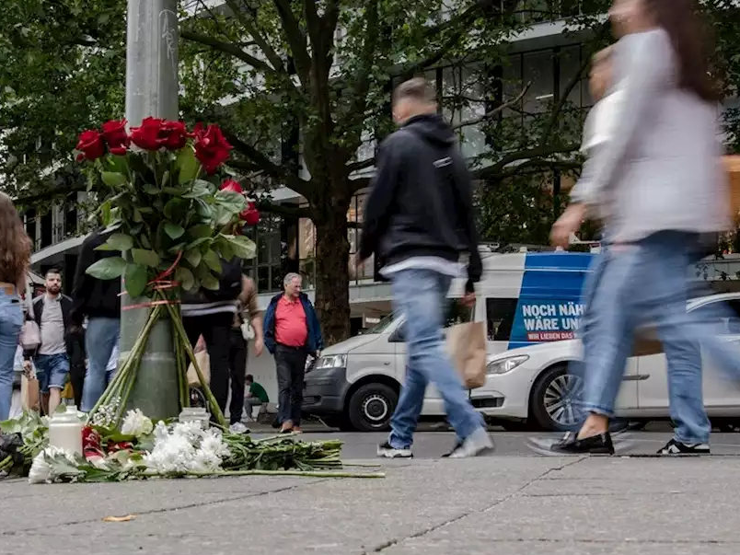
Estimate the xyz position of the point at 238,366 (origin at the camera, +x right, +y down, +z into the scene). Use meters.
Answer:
(-1.25, 0.85, 13.66)

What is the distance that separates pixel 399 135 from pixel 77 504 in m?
3.52

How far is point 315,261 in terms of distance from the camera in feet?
71.4

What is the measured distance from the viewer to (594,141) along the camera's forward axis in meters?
6.21

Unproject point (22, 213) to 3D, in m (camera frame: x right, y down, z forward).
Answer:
(-6.03, -1.10, 24.86)

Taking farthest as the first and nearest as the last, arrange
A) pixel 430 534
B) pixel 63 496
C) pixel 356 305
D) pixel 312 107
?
pixel 356 305
pixel 312 107
pixel 63 496
pixel 430 534

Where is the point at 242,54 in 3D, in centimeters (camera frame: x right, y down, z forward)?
(-193, -337, 2168)

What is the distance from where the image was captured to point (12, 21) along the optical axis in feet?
59.7

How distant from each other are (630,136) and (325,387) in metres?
11.4

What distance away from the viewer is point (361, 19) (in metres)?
21.3

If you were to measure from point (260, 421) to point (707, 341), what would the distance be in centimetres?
1549

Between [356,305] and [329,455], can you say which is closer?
[329,455]

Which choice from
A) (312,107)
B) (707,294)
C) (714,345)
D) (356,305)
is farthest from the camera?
(356,305)

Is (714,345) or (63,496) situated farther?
(714,345)

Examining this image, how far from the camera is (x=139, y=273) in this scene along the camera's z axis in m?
6.71

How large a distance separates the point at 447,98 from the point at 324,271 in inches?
194

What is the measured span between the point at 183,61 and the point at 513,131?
18.5 feet

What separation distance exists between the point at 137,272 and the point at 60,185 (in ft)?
57.1

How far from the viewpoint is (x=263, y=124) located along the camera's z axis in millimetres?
20422

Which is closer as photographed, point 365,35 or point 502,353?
point 502,353

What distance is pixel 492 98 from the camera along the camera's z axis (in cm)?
2528

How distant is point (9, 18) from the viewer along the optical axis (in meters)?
18.1

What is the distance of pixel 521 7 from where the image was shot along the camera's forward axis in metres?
24.1
